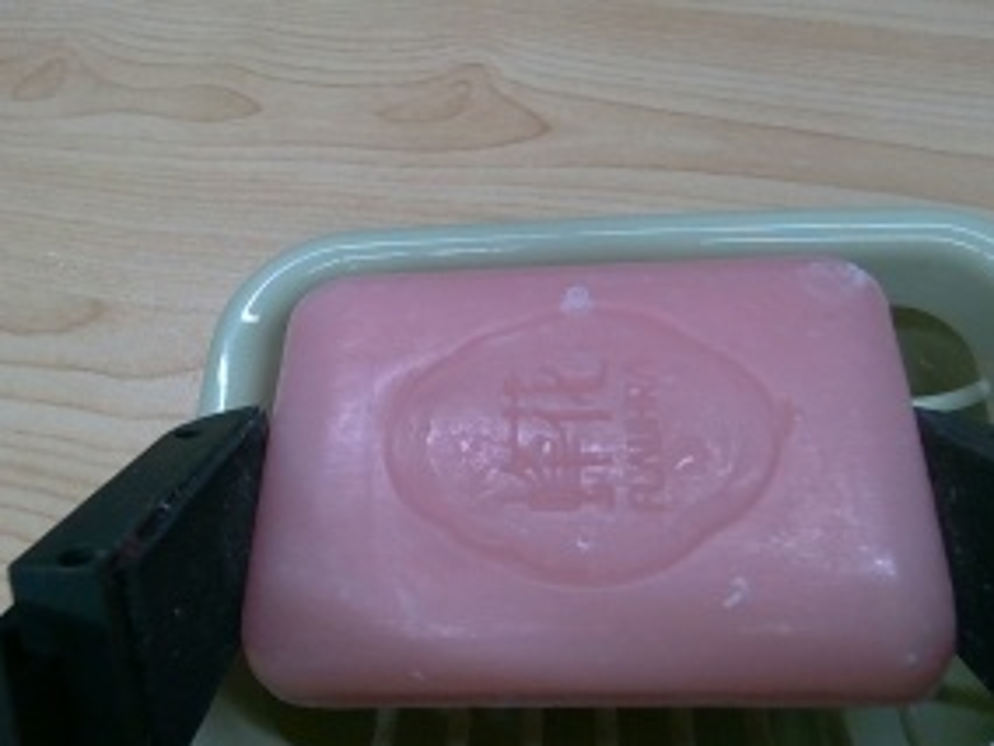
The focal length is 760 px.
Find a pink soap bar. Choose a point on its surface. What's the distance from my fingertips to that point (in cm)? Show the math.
Where the fingertips would meet: pixel (577, 464), depth ≈ 11.2 cm
Pink soap bar: pixel (596, 509), depth ≈ 8.4 cm
Ahead = object depth − fingertip depth = 8.4 − 11.2 = -2.8 cm
Right of the fingertips ≈ 0.0 cm
Down from the fingertips ≈ 0.3 cm
Total distance = √(ahead² + right² + down²) = √((-2.8)² + 0.0² + 0.3²) = 2.8 cm
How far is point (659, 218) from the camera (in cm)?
11.1
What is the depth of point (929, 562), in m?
0.07
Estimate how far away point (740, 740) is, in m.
0.08
